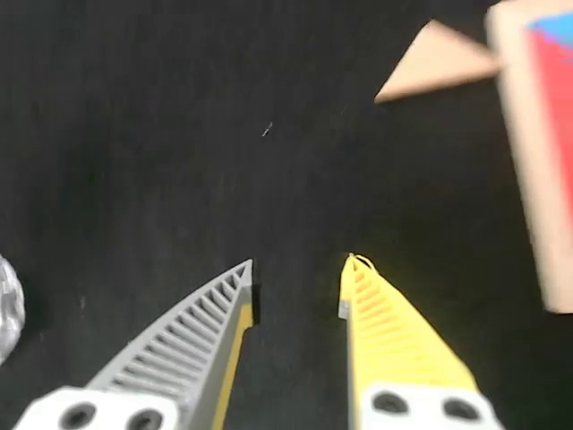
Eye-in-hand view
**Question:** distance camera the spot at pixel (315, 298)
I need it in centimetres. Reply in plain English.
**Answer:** From where the picture was taken, the spot at pixel (315, 298) is about 16.9 cm away.

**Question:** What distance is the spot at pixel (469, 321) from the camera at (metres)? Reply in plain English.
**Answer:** From the lens, the spot at pixel (469, 321) is about 0.159 m away.

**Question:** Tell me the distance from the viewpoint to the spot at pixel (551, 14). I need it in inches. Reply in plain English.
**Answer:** The camera sees the spot at pixel (551, 14) at a depth of 6.3 in.

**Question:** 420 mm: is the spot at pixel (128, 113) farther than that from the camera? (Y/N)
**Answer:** N

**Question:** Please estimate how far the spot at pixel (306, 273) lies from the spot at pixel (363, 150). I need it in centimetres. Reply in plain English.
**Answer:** The Euclidean distance from the spot at pixel (306, 273) to the spot at pixel (363, 150) measures 5.7 cm.

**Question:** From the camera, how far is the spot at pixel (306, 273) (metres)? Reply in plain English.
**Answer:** The spot at pixel (306, 273) appears at a camera distance of 0.170 m.

